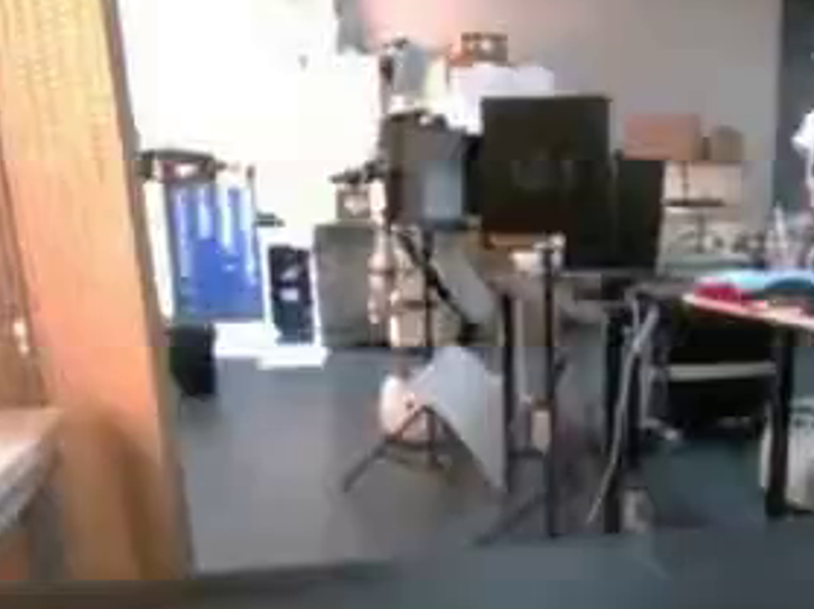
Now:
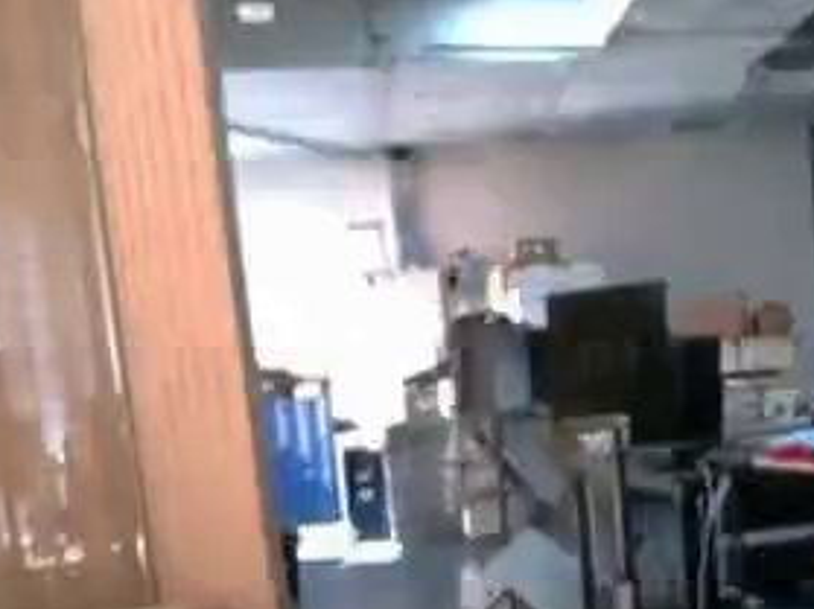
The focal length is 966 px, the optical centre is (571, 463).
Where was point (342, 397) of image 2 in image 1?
[266, 189]
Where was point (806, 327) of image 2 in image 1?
[757, 158]
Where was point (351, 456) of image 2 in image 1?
[275, 252]
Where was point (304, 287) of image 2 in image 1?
[228, 62]
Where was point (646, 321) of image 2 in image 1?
[587, 138]
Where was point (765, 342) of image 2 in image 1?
[713, 170]
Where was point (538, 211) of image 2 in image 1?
[489, 2]
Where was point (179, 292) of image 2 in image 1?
[56, 59]
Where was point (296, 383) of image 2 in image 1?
[219, 168]
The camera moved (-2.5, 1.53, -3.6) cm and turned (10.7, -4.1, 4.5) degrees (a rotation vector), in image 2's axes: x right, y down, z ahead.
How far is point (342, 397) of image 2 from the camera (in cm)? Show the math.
Same point in image 1: (266, 189)
Lens distortion: small
Corrected for the turn = (266, 189) rotated by (-10.7, 4.1, -4.5) degrees = (336, 400)
Disparity in x = 336 - 342 = -6 px, too small to triangulate
Depth by eye: about 569.6 cm
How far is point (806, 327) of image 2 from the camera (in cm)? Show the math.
Same point in image 1: (757, 158)
Lens distortion: small
Corrected for the turn = (757, 158) rotated by (-10.7, 4.1, -4.5) degrees = (804, 328)
Disparity in x = 804 - 806 = -2 px, too small to triangulate
Depth by eye: about 589.9 cm
